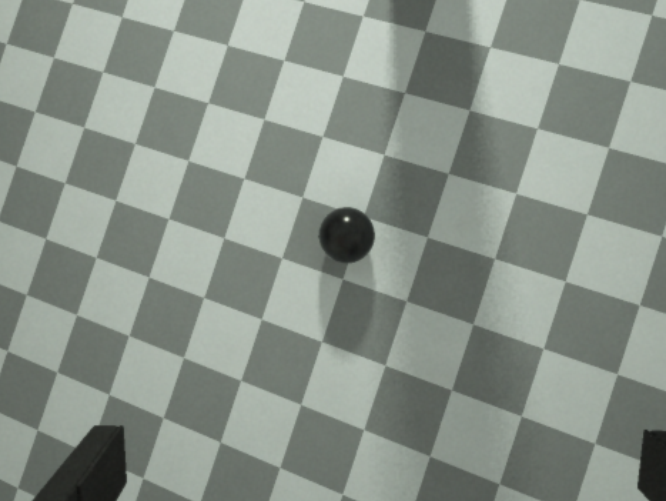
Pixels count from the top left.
- greater camera distance (the ball at x=347, y=234, pixel x=139, y=189): Pixel x=139, y=189.
- camera-to-pixel x=354, y=146 distance: 15.8 inches.
- Distance (the ball at x=347, y=234, pixel x=139, y=189): 7.7 inches.
- lens-to-pixel x=506, y=440 distance: 15.0 inches.
- pixel x=479, y=123–pixel x=354, y=146 distance: 3.9 inches.
